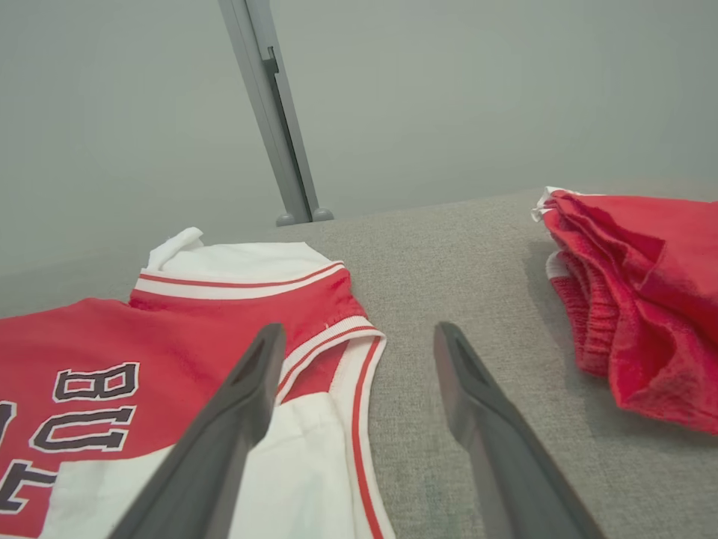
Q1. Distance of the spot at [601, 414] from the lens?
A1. 15.9 centimetres

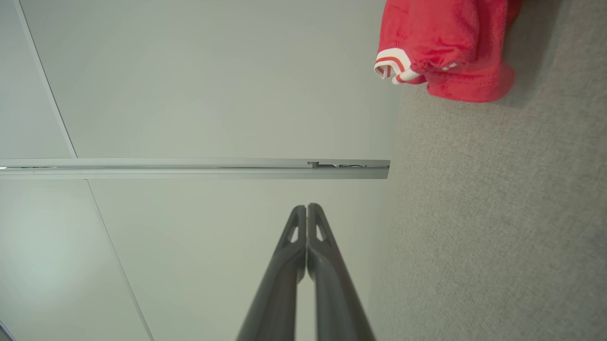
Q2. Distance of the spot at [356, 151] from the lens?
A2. 72.2 centimetres

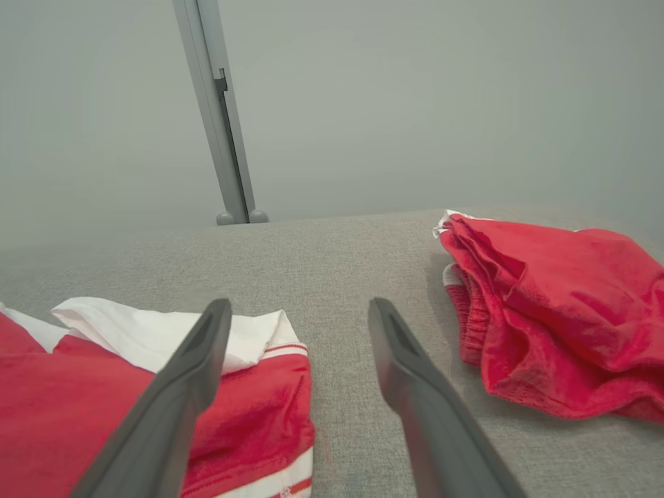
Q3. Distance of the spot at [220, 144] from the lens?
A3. 65.7 centimetres

